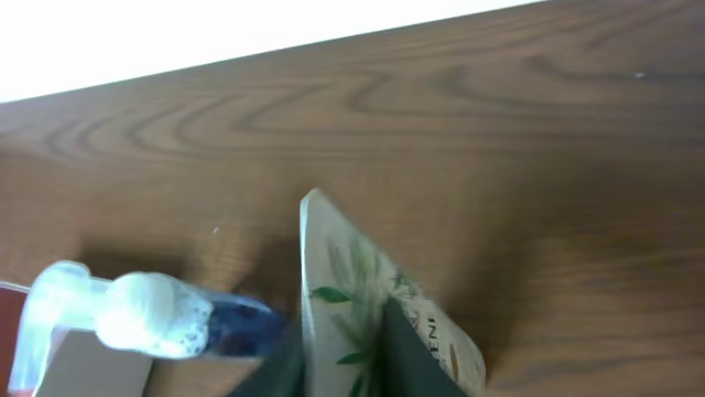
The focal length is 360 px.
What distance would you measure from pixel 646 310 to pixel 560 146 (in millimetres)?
121

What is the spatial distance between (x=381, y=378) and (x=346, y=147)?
0.28 m

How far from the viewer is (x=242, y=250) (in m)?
0.34

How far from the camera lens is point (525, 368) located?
0.22 metres

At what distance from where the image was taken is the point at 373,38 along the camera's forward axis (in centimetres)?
38.2

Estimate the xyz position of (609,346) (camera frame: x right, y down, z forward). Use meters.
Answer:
(0.156, 0.090, 0.211)

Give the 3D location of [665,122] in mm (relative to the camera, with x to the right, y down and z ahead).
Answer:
(220, -51, 246)

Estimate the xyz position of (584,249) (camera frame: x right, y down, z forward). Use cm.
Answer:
(15.6, 3.5, 23.5)

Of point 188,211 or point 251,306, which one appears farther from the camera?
point 188,211

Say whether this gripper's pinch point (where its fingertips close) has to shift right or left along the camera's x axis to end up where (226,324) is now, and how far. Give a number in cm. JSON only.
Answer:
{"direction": "left", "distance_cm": 7.9}

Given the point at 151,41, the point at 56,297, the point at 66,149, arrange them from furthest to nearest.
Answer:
the point at 66,149 > the point at 151,41 > the point at 56,297

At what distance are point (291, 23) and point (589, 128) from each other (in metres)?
0.31

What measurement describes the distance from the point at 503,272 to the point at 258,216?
22.4cm

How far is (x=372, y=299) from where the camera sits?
0.09m

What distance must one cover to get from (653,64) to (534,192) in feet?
0.43

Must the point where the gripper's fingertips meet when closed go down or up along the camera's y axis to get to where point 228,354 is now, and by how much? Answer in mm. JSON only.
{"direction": "down", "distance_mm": 71}

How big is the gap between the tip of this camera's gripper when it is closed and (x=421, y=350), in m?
0.03

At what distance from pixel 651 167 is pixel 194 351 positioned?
31.8cm

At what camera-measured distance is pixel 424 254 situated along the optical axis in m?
0.28

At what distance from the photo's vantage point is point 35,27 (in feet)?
1.51

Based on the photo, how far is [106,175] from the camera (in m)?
0.47

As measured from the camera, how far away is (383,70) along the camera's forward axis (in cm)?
36.0

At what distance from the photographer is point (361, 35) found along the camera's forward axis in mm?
390

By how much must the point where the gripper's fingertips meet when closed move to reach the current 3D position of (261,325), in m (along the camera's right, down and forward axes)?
(-0.065, 0.061, 0.171)

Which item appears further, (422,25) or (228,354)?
(422,25)

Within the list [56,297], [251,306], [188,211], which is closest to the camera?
[56,297]

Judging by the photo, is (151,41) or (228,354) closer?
(228,354)
